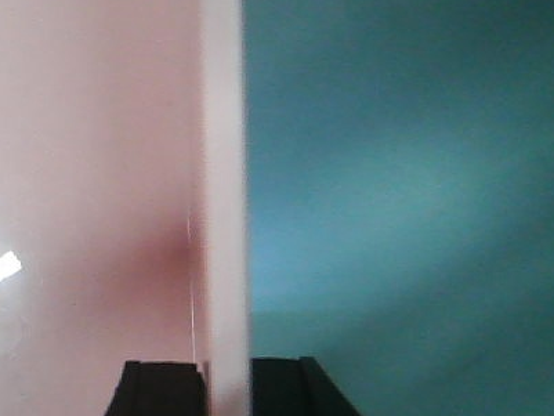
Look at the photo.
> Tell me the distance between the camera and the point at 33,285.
~17.5 centimetres
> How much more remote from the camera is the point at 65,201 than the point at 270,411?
~8.2 centimetres
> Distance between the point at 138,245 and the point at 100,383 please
~3.8 centimetres
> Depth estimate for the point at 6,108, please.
~17.4 centimetres
